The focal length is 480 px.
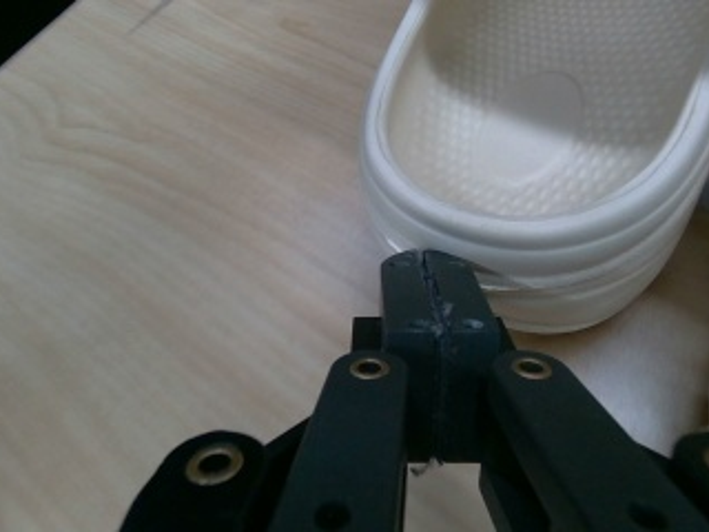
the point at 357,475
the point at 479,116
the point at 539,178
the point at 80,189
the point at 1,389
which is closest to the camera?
the point at 357,475

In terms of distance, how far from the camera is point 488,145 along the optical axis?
5.53 inches

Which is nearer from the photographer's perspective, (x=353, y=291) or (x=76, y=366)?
(x=353, y=291)

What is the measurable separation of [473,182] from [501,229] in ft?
0.142

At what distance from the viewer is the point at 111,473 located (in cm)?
16.2

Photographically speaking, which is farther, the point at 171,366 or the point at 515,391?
the point at 171,366

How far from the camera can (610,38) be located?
0.135m

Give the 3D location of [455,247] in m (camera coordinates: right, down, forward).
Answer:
(0.022, -0.004, 0.103)

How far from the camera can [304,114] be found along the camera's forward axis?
0.693 ft

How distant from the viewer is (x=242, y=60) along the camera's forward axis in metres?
0.241

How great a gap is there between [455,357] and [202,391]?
11.4 centimetres

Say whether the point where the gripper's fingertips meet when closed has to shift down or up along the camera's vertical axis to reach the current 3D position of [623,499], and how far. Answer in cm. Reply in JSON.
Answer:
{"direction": "down", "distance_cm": 1.7}

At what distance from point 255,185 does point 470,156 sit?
9.6 cm

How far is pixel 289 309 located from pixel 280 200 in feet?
0.156

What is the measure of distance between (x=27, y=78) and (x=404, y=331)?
317mm

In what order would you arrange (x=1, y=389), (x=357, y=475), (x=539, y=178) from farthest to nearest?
(x=1, y=389) → (x=539, y=178) → (x=357, y=475)

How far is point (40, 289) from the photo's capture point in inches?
8.26

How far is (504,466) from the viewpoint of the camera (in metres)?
0.071

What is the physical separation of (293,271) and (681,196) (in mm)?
122

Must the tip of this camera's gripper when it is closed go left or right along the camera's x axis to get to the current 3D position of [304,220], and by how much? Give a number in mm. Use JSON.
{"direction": "left", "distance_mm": 34}

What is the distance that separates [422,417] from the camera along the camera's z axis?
0.079 metres

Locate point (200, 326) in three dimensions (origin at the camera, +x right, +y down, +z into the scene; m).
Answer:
(-0.055, 0.022, 0.177)

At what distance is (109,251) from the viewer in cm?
20.8

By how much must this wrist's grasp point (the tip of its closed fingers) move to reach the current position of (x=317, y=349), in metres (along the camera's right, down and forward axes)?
(-0.027, 0.021, 0.048)

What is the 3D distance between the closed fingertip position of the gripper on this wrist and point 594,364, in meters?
0.060

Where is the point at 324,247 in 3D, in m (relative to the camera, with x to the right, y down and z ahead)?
(-0.011, -0.007, 0.177)

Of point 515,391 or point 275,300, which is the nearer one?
point 515,391
